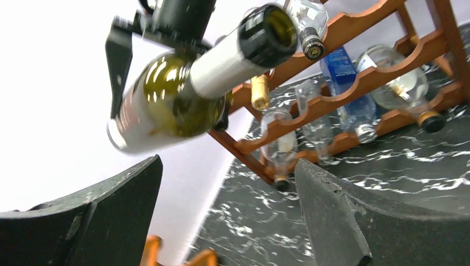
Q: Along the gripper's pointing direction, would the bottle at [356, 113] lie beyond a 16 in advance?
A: No
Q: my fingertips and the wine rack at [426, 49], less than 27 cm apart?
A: No
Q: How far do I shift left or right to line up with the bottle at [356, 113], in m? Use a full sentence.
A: The sideways correction needed to align the end effector with the bottle at [356, 113] is 0.251 m right.
